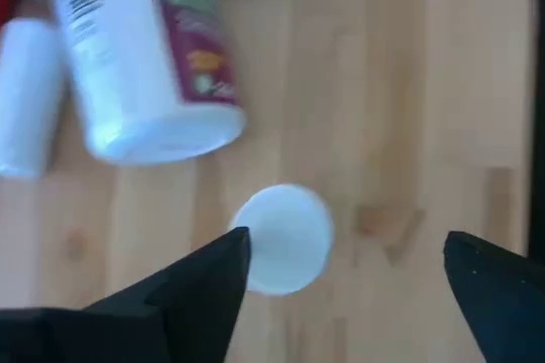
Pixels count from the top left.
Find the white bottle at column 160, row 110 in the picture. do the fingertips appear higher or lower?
In the picture, the fingertips appear lower than the white bottle at column 160, row 110.
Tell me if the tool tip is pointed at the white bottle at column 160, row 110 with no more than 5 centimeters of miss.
No.
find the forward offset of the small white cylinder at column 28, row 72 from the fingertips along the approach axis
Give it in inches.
3.0 inches from the fingertips.
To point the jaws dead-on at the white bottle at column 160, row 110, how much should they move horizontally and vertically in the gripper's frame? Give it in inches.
Go 2.7 inches left and 1.6 inches up.
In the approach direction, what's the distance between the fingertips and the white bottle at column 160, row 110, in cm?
2.8 centimeters along the approach axis.
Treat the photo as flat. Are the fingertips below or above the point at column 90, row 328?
The fingertips appear above the point at column 90, row 328 in the photo.
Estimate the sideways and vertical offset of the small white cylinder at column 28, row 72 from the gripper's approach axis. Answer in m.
It's 0.157 meters left and 0.053 meters up.
